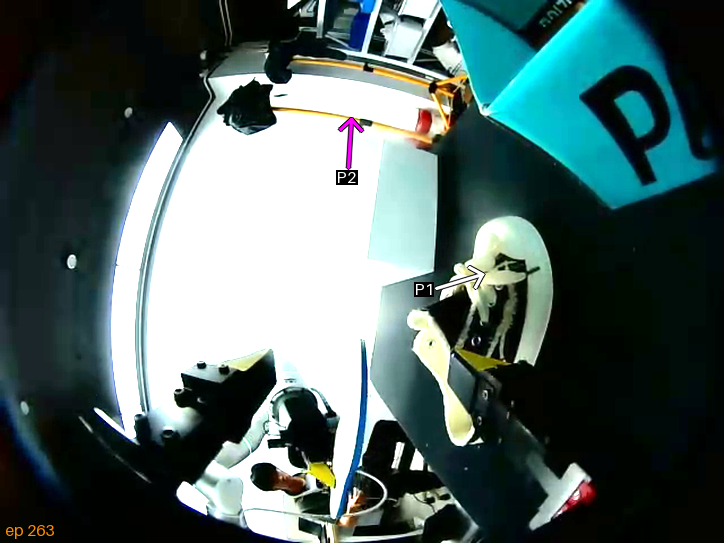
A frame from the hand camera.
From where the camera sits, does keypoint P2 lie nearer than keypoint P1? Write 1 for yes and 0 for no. 0
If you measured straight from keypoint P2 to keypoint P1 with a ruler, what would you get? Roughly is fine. Looks like 5 feet.
